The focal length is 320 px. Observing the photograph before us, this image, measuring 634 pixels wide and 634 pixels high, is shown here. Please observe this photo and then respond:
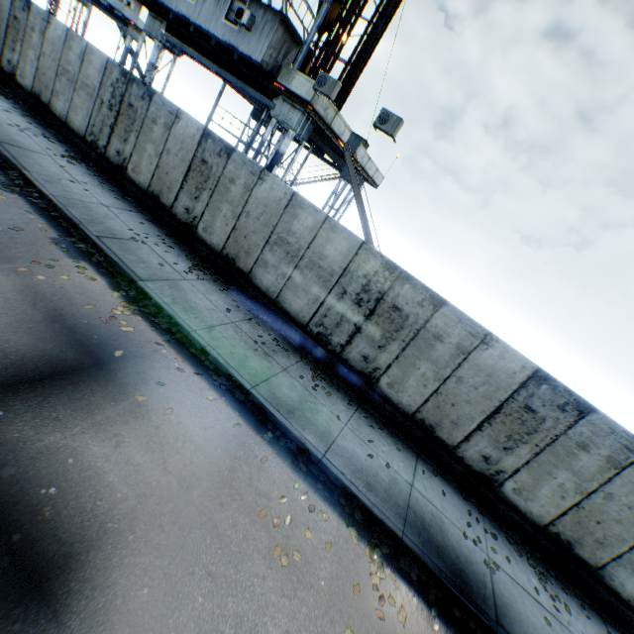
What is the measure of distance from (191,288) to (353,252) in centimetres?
435

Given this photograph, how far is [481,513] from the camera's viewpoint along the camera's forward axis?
741 cm

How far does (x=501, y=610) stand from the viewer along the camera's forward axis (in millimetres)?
5402

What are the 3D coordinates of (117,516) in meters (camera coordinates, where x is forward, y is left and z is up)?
(3.60, 2.27, -2.27)

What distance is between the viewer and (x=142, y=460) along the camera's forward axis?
4266 millimetres

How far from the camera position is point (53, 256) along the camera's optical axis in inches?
261

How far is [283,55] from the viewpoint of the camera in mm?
13031

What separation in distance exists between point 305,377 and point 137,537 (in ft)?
15.8

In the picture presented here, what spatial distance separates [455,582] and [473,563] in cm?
89

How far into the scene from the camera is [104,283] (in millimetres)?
6828

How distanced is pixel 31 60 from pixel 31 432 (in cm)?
1610

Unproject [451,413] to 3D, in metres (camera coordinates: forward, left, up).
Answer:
(7.78, -3.29, -2.37)

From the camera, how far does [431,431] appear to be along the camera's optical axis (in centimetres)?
802

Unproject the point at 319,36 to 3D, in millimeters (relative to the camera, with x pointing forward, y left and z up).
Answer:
(17953, -140, 15905)

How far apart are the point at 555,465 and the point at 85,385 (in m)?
9.31

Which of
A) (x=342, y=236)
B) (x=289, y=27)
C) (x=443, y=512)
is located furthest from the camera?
(x=289, y=27)

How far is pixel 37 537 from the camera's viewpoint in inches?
122

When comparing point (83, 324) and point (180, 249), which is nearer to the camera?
point (83, 324)

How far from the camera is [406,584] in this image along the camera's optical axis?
16.4 feet

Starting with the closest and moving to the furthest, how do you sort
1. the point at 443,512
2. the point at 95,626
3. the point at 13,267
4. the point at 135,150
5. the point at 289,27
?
the point at 95,626, the point at 13,267, the point at 443,512, the point at 135,150, the point at 289,27

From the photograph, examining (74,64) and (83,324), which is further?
(74,64)

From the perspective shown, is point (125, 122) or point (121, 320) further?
point (125, 122)

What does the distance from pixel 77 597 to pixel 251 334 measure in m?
5.69
